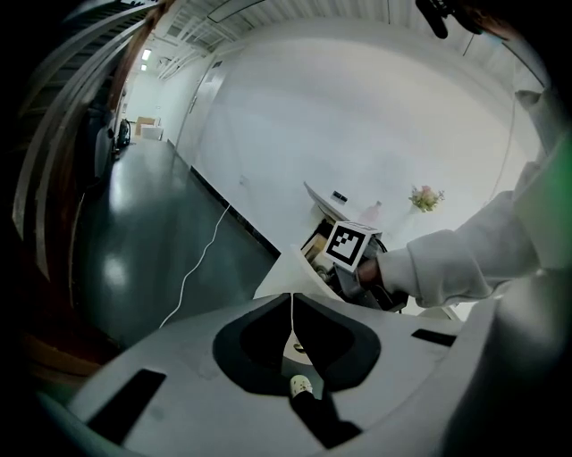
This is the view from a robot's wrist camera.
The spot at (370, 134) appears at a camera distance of 67.4 cm.
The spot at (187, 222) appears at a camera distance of 98.4 cm.
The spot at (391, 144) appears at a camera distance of 62.9 cm.
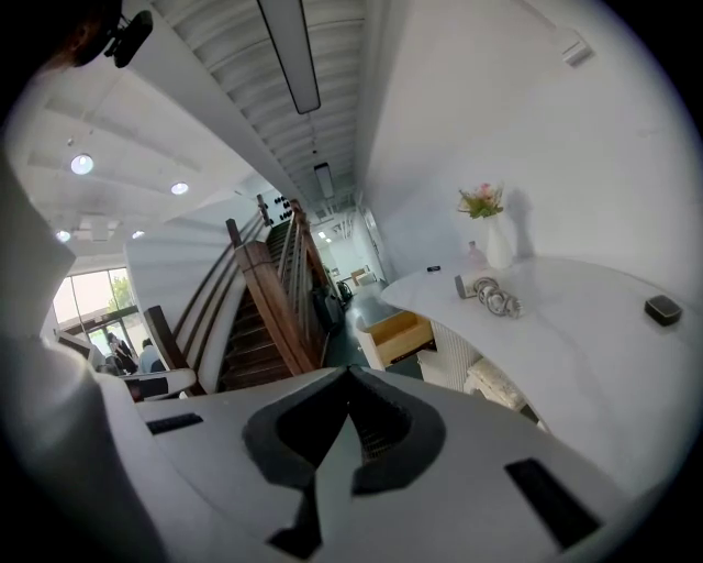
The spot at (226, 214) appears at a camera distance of 282.4 cm.
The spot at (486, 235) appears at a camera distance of 69.6 cm.
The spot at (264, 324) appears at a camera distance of 204.6 cm.
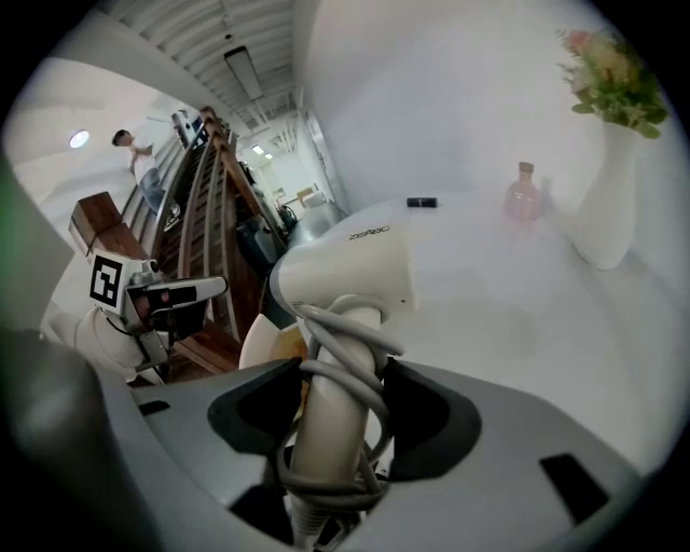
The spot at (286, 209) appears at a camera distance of 327.6 cm.
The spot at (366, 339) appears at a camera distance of 7.8 cm.
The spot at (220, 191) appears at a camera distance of 142.9 cm.
